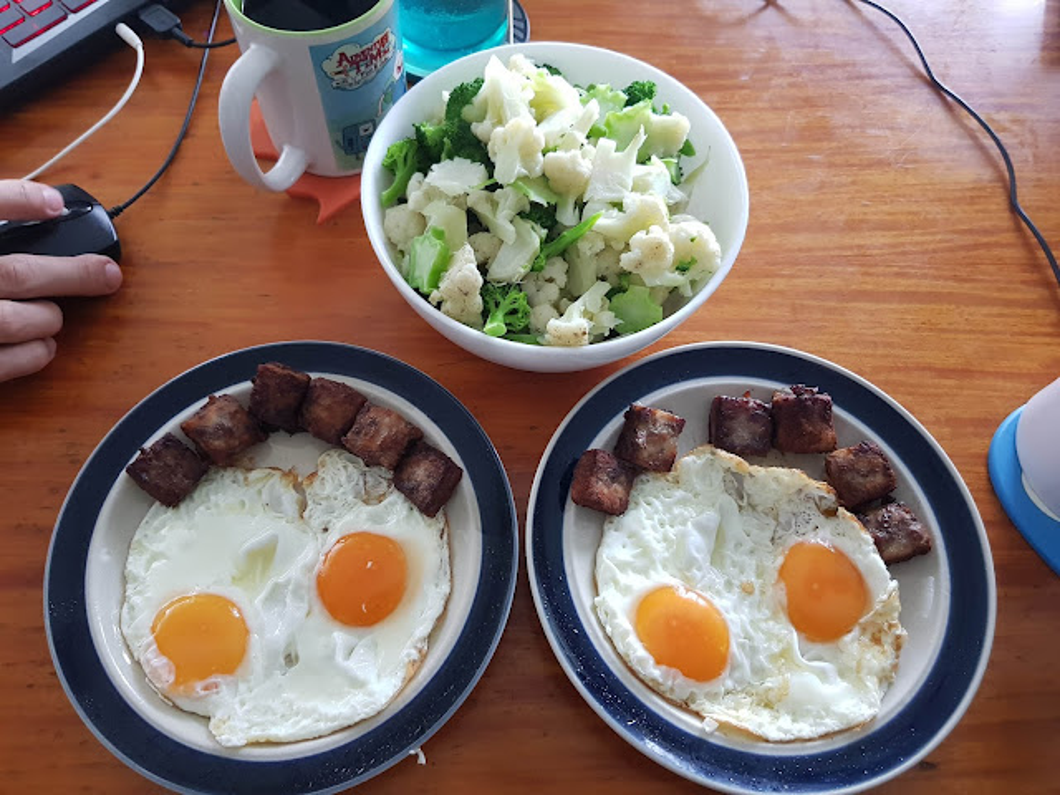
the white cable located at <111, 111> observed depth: 65cm.
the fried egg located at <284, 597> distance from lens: 53cm.
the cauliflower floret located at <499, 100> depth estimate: 54cm.
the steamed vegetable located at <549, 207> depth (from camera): 55cm.
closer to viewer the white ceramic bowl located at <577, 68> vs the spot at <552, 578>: The spot at <552, 578>.
